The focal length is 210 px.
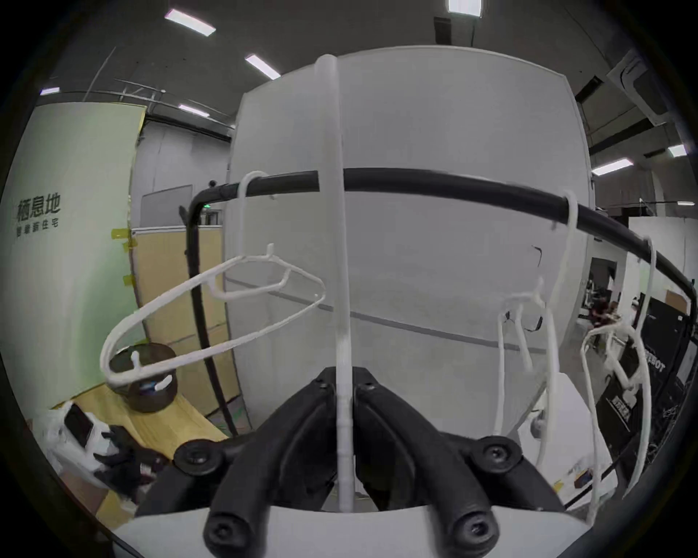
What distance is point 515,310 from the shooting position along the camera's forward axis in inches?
14.90

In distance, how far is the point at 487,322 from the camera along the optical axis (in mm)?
408

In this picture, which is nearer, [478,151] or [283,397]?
[478,151]

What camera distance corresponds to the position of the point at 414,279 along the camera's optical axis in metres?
0.47

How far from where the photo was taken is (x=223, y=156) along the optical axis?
13.263ft

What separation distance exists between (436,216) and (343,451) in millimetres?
461

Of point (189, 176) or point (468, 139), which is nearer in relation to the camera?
point (468, 139)

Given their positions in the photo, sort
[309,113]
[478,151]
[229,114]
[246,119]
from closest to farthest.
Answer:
[478,151], [309,113], [246,119], [229,114]

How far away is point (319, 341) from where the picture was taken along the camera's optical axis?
0.60m

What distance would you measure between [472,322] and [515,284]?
5.36 inches

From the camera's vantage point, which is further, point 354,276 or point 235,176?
point 235,176

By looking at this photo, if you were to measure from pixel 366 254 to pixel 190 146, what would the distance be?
18.288ft

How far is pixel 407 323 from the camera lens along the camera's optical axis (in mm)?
488

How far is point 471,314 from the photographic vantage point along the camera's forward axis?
42.4 cm

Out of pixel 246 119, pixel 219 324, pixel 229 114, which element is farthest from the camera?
pixel 229 114

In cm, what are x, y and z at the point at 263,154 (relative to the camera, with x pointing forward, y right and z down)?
(57.5, -28.6, -42.1)

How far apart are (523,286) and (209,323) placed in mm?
1552

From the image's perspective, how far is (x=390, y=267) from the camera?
48.6 cm

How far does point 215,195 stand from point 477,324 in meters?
0.58

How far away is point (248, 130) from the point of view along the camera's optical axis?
0.59m

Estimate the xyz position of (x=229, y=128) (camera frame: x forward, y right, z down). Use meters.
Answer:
(3.666, -2.968, -3.758)

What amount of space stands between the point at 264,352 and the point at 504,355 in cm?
78.9

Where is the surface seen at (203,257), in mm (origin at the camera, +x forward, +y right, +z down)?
(1039, -873, -135)
